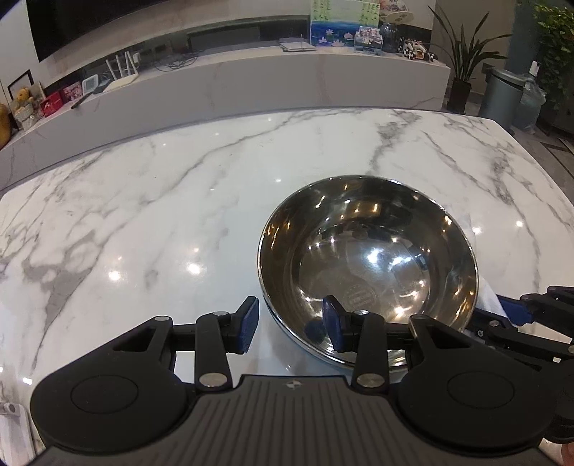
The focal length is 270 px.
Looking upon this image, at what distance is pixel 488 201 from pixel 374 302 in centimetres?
24.2

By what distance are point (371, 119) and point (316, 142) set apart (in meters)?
0.123

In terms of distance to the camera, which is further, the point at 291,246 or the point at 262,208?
the point at 262,208

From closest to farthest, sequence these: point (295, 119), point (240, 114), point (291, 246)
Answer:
1. point (291, 246)
2. point (295, 119)
3. point (240, 114)

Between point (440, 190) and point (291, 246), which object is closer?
point (291, 246)

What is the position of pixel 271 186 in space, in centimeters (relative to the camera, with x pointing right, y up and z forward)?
(-2.2, 5.6, 28.4)

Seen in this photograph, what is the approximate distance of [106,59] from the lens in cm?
98.4

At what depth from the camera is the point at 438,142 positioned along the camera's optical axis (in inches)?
13.80

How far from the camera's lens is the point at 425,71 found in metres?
1.126

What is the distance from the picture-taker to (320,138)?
1.132ft

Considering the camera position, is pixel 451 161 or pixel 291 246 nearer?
pixel 291 246

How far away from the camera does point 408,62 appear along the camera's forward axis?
3.571 feet

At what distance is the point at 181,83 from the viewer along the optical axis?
3.473 feet

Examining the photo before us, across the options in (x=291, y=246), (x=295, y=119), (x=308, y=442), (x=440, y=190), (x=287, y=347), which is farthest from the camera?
(x=295, y=119)

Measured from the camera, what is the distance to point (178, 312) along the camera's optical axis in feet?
0.643

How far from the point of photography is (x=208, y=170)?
0.308 metres

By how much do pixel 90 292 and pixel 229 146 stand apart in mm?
251

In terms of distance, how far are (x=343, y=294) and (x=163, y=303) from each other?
145 millimetres

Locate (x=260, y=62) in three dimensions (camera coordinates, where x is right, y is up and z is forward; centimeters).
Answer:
(-14.9, 82.7, 105.3)

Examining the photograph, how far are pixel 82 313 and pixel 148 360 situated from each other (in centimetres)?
20.7

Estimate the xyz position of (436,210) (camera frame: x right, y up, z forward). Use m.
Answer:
(0.092, 0.018, 0.152)

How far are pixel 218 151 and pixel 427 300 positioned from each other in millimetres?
301

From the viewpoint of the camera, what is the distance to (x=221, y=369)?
0.213 feet
